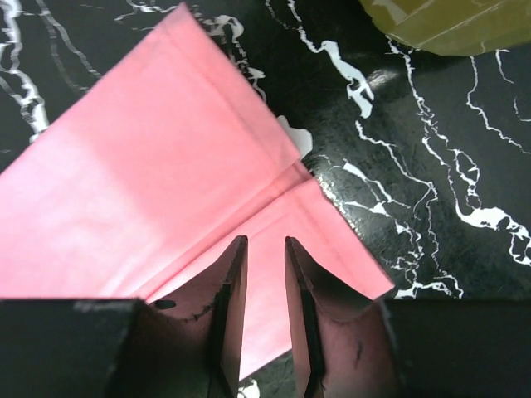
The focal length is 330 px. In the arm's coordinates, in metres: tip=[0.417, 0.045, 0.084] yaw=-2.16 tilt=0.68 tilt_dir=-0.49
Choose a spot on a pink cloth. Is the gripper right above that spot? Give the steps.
Pink cloth: pixel (170, 163)
Going straight down, the gripper lands at: (274, 213)
Gap right in the image ≈ -0.068 m
Gap up in the image ≈ 0.033 m
Image right, in the arm's axes = (cos(yaw), sin(yaw)) = (cos(-2.16), sin(-2.16)) = (-0.556, -0.831)
Image up, in the arm's axes = (-sin(yaw), cos(yaw)) = (0.831, -0.556)
Move = gap right × image right + gap up × image up = -0.068 × (-0.556, -0.831) + 0.033 × (0.831, -0.556) = (0.065, 0.038) m
Goal = tip + move = (0.417, 0.045) + (0.065, 0.038) = (0.482, 0.083) m
Distance to move = √(0.065² + 0.038²) = 0.075 m
Lined up (within 0.02 m)? 0.075 ≥ 0.02, so no
